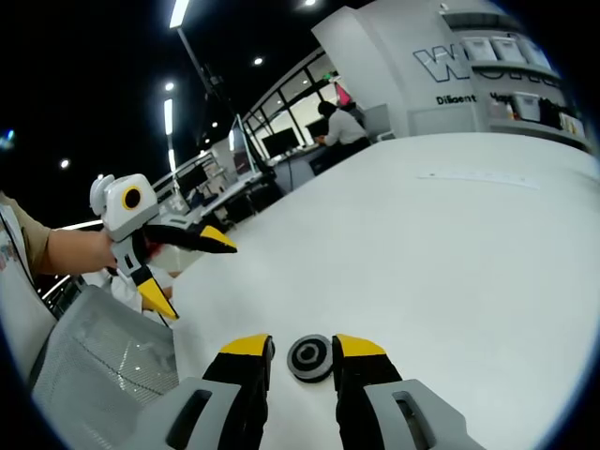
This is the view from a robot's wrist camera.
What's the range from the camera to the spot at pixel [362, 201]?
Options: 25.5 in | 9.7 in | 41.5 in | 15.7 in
15.7 in
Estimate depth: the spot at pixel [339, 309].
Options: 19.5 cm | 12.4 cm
19.5 cm
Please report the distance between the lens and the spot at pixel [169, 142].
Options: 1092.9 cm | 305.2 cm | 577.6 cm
305.2 cm
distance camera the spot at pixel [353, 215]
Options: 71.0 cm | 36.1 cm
36.1 cm
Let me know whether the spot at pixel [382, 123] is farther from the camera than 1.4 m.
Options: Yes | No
Yes
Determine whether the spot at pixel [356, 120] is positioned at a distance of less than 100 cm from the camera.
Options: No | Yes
No
